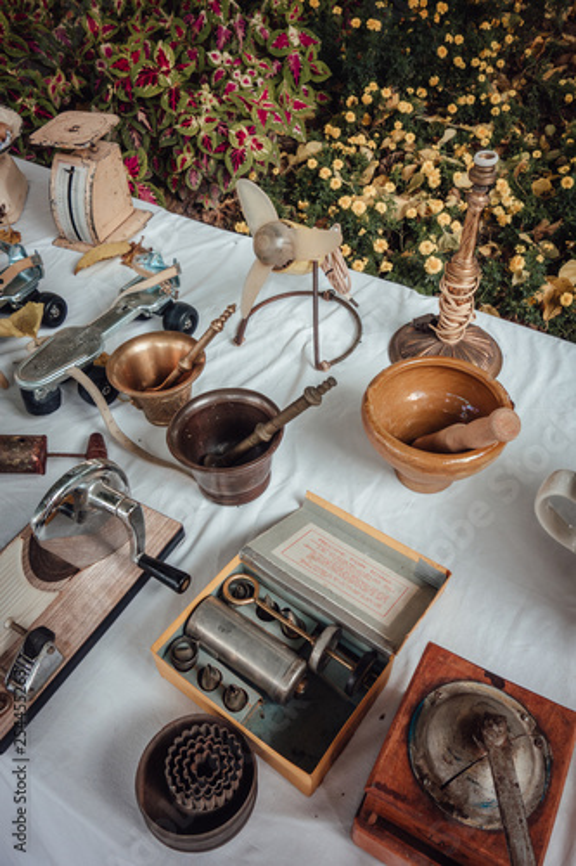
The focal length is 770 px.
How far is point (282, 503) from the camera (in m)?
0.94
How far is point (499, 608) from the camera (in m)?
0.85
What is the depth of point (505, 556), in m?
0.89
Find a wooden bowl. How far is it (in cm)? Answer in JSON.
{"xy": [429, 413], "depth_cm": 93.6}
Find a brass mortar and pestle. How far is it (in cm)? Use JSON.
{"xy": [234, 439], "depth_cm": 94.8}
